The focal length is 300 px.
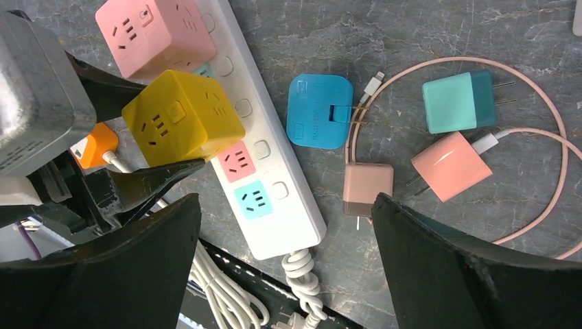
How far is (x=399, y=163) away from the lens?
10.44 inches

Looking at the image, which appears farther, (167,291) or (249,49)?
(249,49)

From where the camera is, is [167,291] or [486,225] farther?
[486,225]

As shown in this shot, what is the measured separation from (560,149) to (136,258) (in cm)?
28.8

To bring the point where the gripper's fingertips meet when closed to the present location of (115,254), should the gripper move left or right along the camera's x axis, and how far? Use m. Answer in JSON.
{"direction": "left", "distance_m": 0.043}

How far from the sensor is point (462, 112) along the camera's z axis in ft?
0.711

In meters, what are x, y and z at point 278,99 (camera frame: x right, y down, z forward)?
(-0.011, -0.066, 0.292)

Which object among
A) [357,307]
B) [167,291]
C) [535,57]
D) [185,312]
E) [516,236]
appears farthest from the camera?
[185,312]

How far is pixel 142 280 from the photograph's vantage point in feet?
0.291

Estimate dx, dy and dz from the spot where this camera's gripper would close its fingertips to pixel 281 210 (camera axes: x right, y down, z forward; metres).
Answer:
(-0.006, 0.026, 0.133)

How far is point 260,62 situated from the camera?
11.46 inches

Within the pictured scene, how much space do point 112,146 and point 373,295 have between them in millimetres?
354

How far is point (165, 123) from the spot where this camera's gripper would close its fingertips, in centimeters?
11.9

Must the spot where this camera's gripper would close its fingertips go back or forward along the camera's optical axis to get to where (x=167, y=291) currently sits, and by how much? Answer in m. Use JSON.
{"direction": "back", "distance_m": 0.043}

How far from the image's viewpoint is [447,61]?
0.236 m

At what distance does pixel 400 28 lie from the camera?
243 millimetres

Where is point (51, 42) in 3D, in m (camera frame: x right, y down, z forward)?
(-0.079, -0.041, 0.097)

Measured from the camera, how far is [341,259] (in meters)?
0.305

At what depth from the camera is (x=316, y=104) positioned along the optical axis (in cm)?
26.4

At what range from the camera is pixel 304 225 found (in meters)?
0.277

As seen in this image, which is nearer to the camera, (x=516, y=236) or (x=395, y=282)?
(x=395, y=282)

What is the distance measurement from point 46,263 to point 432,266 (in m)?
0.098

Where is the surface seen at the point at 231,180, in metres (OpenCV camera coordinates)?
(-0.057, 0.015, 0.295)

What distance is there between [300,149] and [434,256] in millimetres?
216

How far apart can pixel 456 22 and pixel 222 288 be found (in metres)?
0.345

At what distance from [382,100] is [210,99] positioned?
0.480 ft

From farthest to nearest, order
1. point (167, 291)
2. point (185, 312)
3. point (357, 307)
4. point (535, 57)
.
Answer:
point (185, 312) → point (357, 307) → point (535, 57) → point (167, 291)
